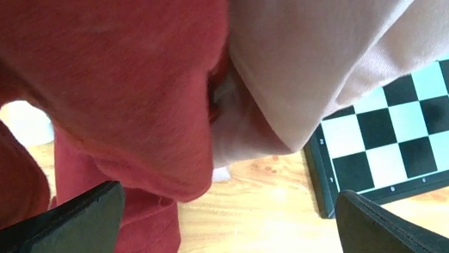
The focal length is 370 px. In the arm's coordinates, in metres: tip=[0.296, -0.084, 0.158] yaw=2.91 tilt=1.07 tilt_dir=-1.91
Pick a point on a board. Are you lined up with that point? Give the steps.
Board: at (427, 136)
Going straight down, the gripper lands at: (191, 206)
Gap right in the picture ≈ 0.200 m
Gap up in the picture ≈ 0.066 m
Picture right, in the arm's axes = (cos(yaw), sin(yaw)) = (cos(2.91), sin(2.91)) = (-0.973, 0.230)
Picture up, in the arm's axes = (-sin(yaw), cos(yaw)) = (-0.230, -0.973)
Move = gap right × picture right + gap up × picture up = 0.200 × (-0.973, 0.230) + 0.066 × (-0.230, -0.973) = (-0.210, -0.018) m
New position = tip + move = (0.296, -0.084) + (-0.210, -0.018) = (0.086, -0.102) m
Length of the move = √((-0.210)² + (-0.018)²) = 0.211 m
Lined up (within 0.02 m)? 0.211 ≥ 0.02, so no
